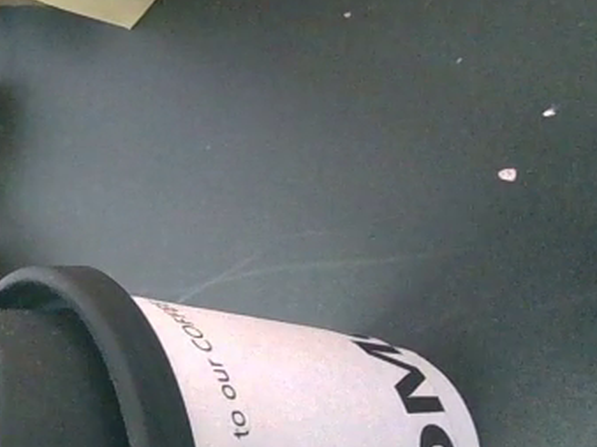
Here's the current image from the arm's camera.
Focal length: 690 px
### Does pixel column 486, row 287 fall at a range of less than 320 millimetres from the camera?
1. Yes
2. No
1. Yes

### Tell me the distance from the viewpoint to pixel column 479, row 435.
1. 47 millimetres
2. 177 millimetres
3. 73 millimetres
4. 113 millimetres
2. 177 millimetres

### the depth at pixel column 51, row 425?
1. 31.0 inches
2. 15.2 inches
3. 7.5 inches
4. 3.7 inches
4. 3.7 inches

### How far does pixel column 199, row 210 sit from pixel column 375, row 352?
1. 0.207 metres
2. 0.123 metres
2. 0.123 metres

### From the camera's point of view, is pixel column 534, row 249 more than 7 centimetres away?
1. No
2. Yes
2. Yes

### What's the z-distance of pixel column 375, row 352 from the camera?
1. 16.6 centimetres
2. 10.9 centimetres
1. 16.6 centimetres

